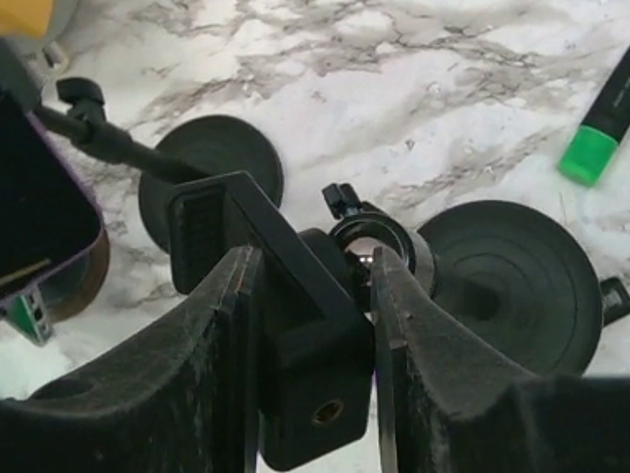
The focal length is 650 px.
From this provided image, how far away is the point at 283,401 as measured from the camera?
0.129m

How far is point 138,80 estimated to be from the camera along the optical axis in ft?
1.739

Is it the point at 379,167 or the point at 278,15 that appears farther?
the point at 278,15

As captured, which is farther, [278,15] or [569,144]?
[278,15]

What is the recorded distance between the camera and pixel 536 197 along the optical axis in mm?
421

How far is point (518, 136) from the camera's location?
1.416 ft

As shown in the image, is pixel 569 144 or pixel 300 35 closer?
pixel 569 144

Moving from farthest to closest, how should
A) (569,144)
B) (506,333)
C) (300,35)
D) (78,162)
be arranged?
(78,162), (300,35), (569,144), (506,333)

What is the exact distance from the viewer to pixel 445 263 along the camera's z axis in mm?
348

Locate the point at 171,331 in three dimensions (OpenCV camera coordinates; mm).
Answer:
(-21, 14, 97)

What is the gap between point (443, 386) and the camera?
0.074 metres

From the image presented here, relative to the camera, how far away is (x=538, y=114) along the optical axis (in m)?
0.430

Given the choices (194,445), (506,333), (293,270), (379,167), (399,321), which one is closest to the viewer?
(194,445)

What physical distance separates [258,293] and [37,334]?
338mm

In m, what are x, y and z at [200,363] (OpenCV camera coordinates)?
(-0.015, 0.016, 0.086)

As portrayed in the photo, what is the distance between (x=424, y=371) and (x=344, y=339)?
2.05 inches

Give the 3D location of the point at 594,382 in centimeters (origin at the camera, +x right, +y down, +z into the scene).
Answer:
(1.5, 0.8, 3.4)

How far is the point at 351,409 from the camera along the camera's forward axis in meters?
0.138

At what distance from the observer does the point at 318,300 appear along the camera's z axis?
14.0 cm

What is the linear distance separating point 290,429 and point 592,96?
371 mm

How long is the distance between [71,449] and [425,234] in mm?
330

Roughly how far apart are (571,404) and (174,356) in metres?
0.063
